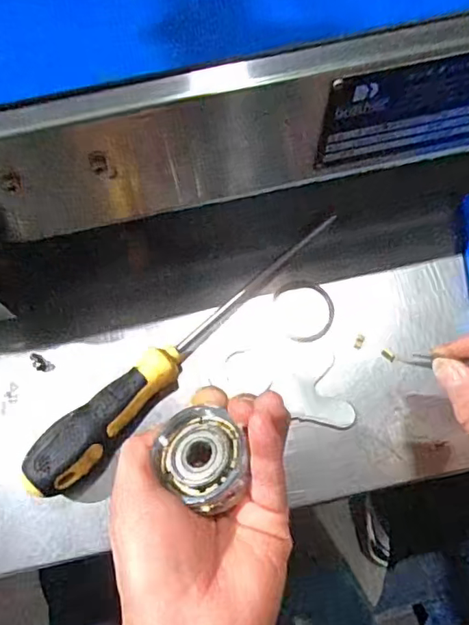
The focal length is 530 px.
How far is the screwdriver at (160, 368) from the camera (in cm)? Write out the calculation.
Opposite edges: (20, 467), (334, 220)
True size across the line of sight ≈ 24.5 cm
Size in pixels = √((334 - 20)² + (467 - 220)²) = 400 px
Distance from the camera = focal length × true size / size in pixels = 530 × 24.5 / 400 = 32.5 cm
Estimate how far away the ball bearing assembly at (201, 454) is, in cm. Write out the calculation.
Opposite edges: (203, 405), (203, 516)
True size across the line of sight ≈ 5.2 cm
Size in pixels = 516 - 405 = 111 px
Distance from the camera = focal length × true size / size in pixels = 530 × 5.2 / 111 = 24.8 cm
